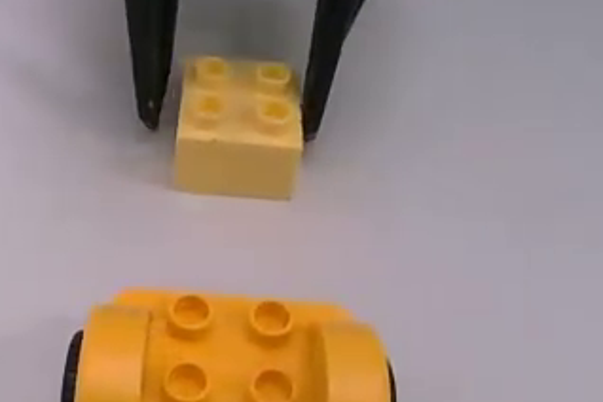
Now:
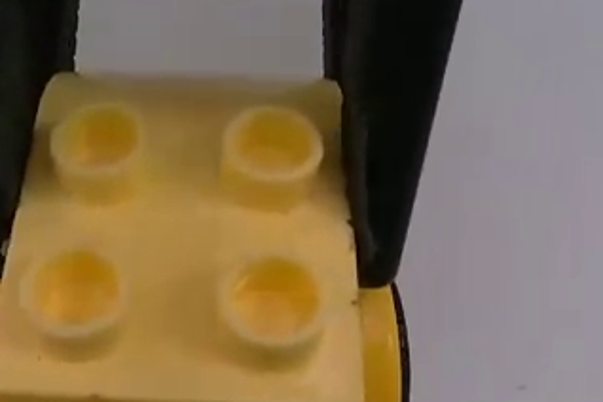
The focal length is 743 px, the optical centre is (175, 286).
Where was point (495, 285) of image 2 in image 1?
[486, 384]
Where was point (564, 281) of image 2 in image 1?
[536, 385]
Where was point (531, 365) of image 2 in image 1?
out of view
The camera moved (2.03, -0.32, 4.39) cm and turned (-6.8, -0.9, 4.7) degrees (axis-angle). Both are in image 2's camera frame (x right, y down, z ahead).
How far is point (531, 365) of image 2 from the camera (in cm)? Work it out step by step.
Same point in image 1: out of view, so can't triangulate
Depth ≈ 11.8 cm
